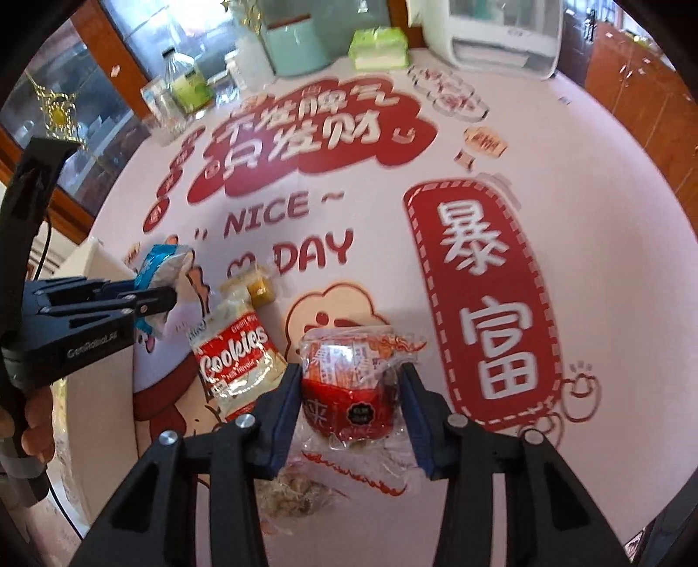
how far away is the small yellow-wrapped snack seen at x=258, y=287 from the spot at x=253, y=197
(in inches) Just the number.
=> 4.7
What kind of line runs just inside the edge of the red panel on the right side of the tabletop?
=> A pale dashed line, like stitching, runs just inside its edge.
Which object lies further away from the lens, the small yellow-wrapped snack seen at x=258, y=287 or the spot at x=253, y=197?
=> spot at x=253, y=197
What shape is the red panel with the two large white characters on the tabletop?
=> A rectangle with rounded corners
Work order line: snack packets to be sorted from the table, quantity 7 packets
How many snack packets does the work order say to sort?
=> 7 packets
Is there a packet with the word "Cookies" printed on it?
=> Yes, there is.
Which is nearer to the camera, would you say: the spot seen at x=292, y=493 or the spot at x=478, y=176?
=> spot seen at x=292, y=493
Find out if the spot at x=198, y=263 is farther than 4.3 in from the camera
Answer yes or no.
=> yes
